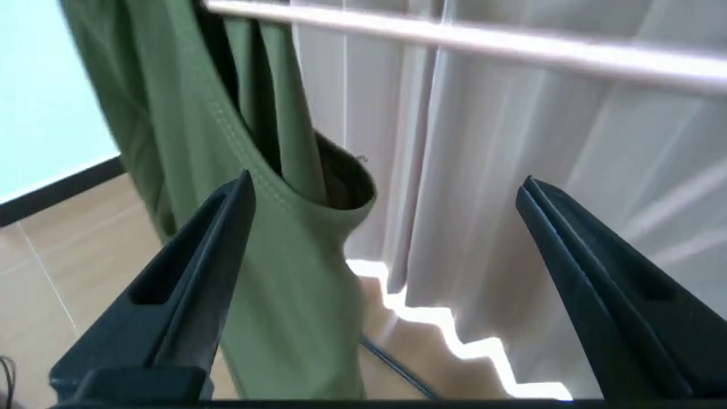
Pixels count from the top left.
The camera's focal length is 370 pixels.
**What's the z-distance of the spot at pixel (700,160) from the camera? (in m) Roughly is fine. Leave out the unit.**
0.44

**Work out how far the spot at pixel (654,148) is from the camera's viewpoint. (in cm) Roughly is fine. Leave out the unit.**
46

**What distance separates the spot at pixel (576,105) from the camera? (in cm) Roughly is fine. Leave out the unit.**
49

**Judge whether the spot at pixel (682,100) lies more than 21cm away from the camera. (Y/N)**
Y.

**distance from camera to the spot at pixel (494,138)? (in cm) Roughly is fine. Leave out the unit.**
59

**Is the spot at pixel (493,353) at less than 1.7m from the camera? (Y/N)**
Y.

